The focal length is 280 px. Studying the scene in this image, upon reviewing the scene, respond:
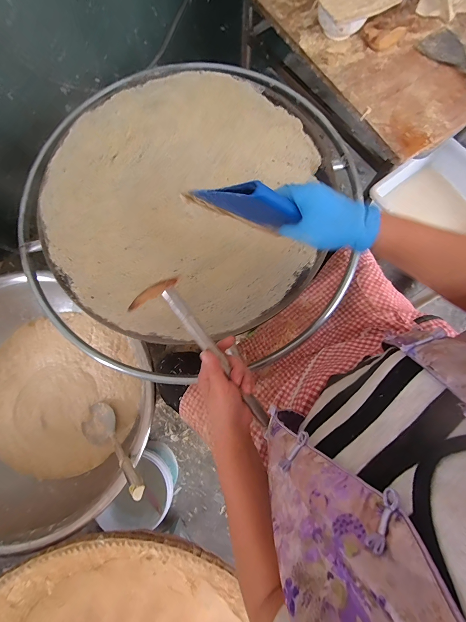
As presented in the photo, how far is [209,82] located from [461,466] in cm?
75.5

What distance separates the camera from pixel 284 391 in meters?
0.511

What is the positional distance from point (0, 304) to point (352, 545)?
2.888 feet

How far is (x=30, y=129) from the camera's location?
0.830 metres

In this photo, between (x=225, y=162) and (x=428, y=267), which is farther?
(x=225, y=162)

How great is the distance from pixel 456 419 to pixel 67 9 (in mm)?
1139

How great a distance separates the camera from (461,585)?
15.0 cm

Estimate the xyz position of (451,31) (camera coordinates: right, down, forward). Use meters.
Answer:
(0.501, -0.640, 0.634)

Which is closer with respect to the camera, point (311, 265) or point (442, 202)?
point (311, 265)

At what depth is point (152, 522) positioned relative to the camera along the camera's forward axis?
0.833 m

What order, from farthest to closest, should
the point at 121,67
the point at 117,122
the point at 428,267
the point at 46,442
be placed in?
the point at 121,67
the point at 46,442
the point at 117,122
the point at 428,267

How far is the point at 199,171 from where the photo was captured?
1.815 feet

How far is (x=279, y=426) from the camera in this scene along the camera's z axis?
0.308 m

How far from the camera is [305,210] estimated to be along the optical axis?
13.03 inches

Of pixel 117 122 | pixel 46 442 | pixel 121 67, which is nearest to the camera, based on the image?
pixel 117 122

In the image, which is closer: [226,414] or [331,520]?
[331,520]

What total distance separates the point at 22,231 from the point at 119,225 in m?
0.220

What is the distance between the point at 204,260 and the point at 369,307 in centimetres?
34.6

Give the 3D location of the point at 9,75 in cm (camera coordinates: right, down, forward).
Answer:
(-56.4, -59.5, 69.9)

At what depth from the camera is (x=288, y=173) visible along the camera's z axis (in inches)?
21.74

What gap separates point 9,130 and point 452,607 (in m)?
1.212

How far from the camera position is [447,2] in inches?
24.72

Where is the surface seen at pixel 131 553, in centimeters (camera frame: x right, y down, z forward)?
(-21.4, 51.1, 58.3)
